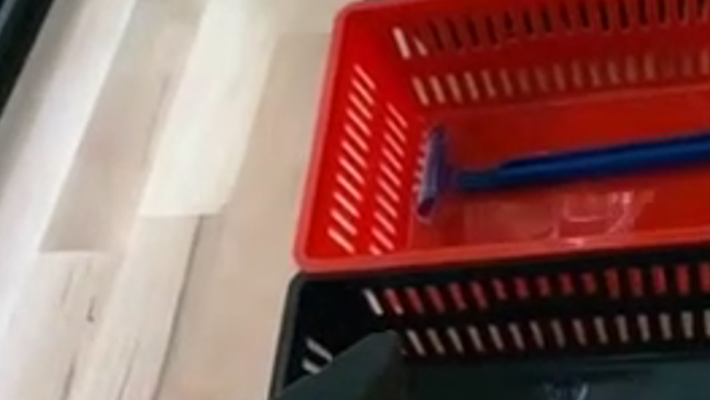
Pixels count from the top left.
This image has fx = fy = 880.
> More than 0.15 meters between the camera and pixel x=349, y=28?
Yes.
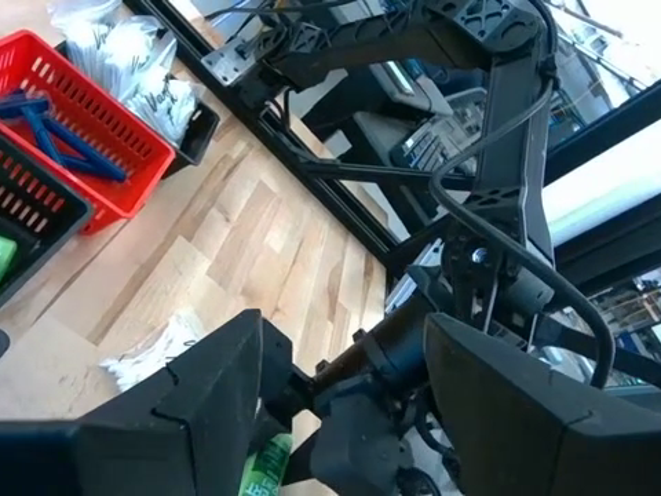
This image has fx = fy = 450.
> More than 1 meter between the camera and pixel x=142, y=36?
No.
